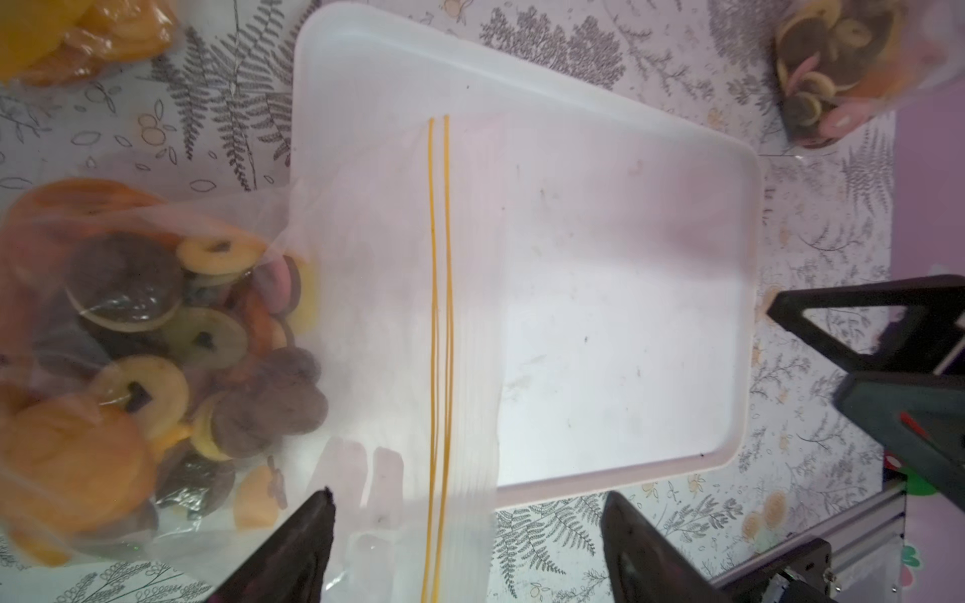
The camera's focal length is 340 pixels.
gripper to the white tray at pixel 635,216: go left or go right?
right
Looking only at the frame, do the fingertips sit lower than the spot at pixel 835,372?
yes
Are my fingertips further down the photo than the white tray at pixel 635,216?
yes
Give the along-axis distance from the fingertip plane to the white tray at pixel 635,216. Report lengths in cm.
20.3
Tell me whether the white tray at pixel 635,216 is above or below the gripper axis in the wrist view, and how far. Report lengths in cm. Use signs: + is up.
3.2
